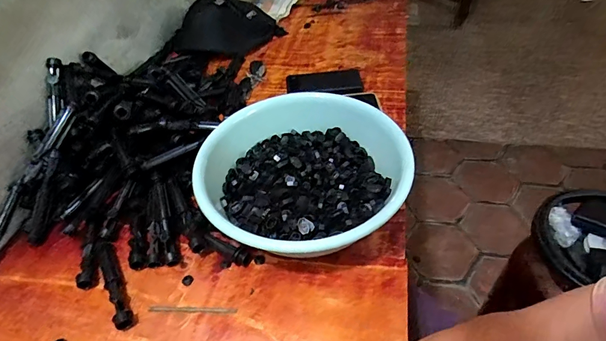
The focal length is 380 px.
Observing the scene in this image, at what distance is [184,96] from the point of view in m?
0.723

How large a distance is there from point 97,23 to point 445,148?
1.259 meters

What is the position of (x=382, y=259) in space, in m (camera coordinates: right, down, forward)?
(0.109, 0.123, 0.527)

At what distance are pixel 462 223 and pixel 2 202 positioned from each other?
1223mm

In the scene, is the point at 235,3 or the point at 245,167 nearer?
the point at 245,167

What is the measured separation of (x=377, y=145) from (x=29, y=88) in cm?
56.0

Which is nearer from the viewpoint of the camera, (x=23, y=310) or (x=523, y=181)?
(x=23, y=310)

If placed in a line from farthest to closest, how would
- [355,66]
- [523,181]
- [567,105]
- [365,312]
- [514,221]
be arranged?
[567,105]
[523,181]
[514,221]
[355,66]
[365,312]

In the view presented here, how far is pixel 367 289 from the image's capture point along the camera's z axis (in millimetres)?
495

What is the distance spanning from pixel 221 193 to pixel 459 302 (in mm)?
824

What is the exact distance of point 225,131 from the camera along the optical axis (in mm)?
584

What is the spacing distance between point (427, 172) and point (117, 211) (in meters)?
1.147

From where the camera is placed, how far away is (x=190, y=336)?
472 millimetres

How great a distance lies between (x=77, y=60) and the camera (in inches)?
27.09

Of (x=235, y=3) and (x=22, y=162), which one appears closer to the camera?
(x=22, y=162)

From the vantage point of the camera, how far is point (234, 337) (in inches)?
18.27

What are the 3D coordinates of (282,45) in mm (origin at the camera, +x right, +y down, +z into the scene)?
(-49, -302, 924)

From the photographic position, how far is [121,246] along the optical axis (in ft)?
1.889

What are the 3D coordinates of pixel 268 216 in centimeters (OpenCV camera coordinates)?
(-4.8, 6.4, 53.0)

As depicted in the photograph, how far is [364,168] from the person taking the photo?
0.597 meters

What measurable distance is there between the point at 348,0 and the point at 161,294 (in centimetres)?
89.5

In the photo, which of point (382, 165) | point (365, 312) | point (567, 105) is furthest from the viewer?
point (567, 105)

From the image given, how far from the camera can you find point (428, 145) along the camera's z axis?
1533 millimetres
